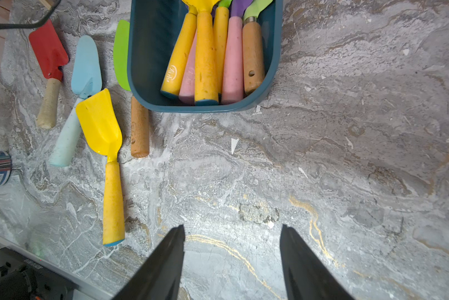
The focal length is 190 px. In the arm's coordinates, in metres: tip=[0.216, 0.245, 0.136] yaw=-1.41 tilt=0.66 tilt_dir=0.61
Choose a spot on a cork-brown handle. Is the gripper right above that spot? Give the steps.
Cork-brown handle: at (252, 43)
Where the gripper would land: (270, 191)
Offset right in the picture ≈ -0.010 m
Offset up in the picture ≈ 0.149 m
Picture right, in the arm's axes = (cos(yaw), sin(yaw)) = (cos(-1.41), sin(-1.41)) = (0.160, -0.987)
Picture up, in the arm's axes = (-sin(yaw), cos(yaw)) = (0.987, 0.160)
Move = offset right · picture right + offset up · picture up = -0.010 · (0.160, -0.987) + 0.149 · (0.987, 0.160) = (0.145, 0.034) m
Target = tip + move = (0.216, 0.245) + (0.145, 0.034) = (0.361, 0.279) m
Distance to move = √(0.145² + 0.034²) = 0.149 m
Lined up (within 0.02 m)? 0.149 ≥ 0.02, so no
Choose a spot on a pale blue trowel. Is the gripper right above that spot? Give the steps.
Pale blue trowel: at (86, 84)
Where the gripper would land: (270, 191)
Offset right in the picture ≈ -0.296 m
Offset up in the picture ≈ 0.144 m
Picture right, in the arm's axes = (cos(yaw), sin(yaw)) = (cos(-1.41), sin(-1.41)) = (0.160, -0.987)
Picture up, in the arm's axes = (-sin(yaw), cos(yaw)) = (0.987, 0.160)
Move = offset right · picture right + offset up · picture up = -0.296 · (0.160, -0.987) + 0.144 · (0.987, 0.160) = (0.095, 0.315) m
Target = tip + move = (0.216, 0.245) + (0.095, 0.315) = (0.311, 0.560) m
Distance to move = √(0.095² + 0.315²) = 0.329 m
Lined up (within 0.02 m)? 0.329 ≥ 0.02, so no
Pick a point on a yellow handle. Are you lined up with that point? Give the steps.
Yellow handle: at (113, 208)
Where the gripper would land: (270, 191)
Offset right in the picture ≈ -0.206 m
Offset up in the picture ≈ -0.029 m
Picture right, in the arm's axes = (cos(yaw), sin(yaw)) = (cos(-1.41), sin(-1.41)) = (0.160, -0.987)
Picture up, in the arm's axes = (-sin(yaw), cos(yaw)) = (0.987, 0.160)
Move = offset right · picture right + offset up · picture up = -0.206 · (0.160, -0.987) + (-0.029) · (0.987, 0.160) = (-0.062, 0.199) m
Target = tip + move = (0.216, 0.245) + (-0.062, 0.199) = (0.154, 0.444) m
Distance to move = √((-0.062)² + 0.199²) = 0.208 m
Lined up (within 0.02 m)? 0.208 ≥ 0.02, so no
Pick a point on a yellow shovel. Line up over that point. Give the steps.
Yellow shovel: at (95, 112)
Where the gripper would land: (270, 191)
Offset right in the picture ≈ -0.254 m
Offset up in the picture ≈ 0.096 m
Picture right, in the arm's axes = (cos(yaw), sin(yaw)) = (cos(-1.41), sin(-1.41)) = (0.160, -0.987)
Picture up, in the arm's axes = (-sin(yaw), cos(yaw)) = (0.987, 0.160)
Move = offset right · picture right + offset up · picture up = -0.254 · (0.160, -0.987) + 0.096 · (0.987, 0.160) = (0.054, 0.266) m
Target = tip + move = (0.216, 0.245) + (0.054, 0.266) = (0.270, 0.511) m
Distance to move = √(0.054² + 0.266²) = 0.271 m
Already lined up (within 0.02 m)? 0.271 ≥ 0.02, so no
